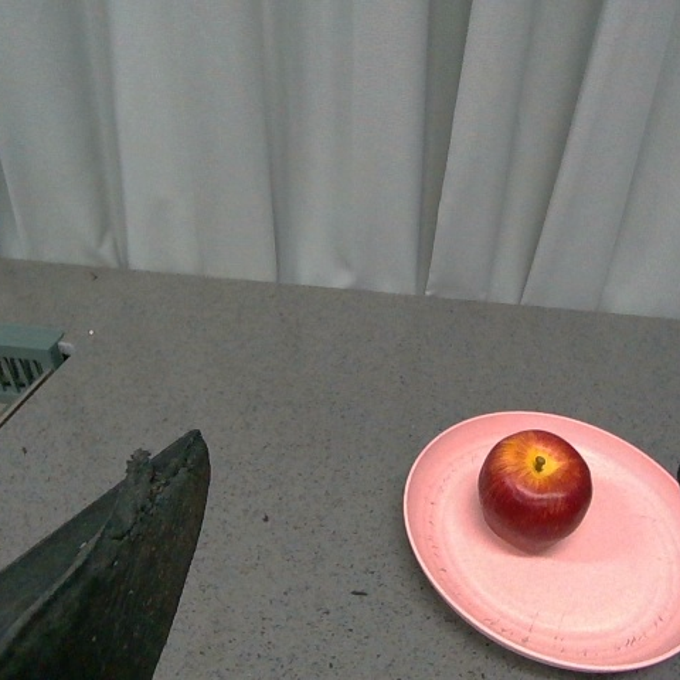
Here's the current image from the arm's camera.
What is the projected distance from the fingertips to the apple @ 534,475 along the approach direction?
21.6 cm.
How far forward, along the gripper's axis, is the plate @ 616,598 from the tips of the jaws?
17.1 cm.
Does the hand have to go higher or lower in its camera image to point at the plate @ 616,598?
Down.
From the wrist cam's point of view, where is the apple @ 534,475 relative to the gripper's aim, horizontally and vertically?
Right 9.2 cm, down 20.5 cm.
How far do the fingertips need to slide left or right to match up with the plate @ 616,598?
Right 14.9 cm.
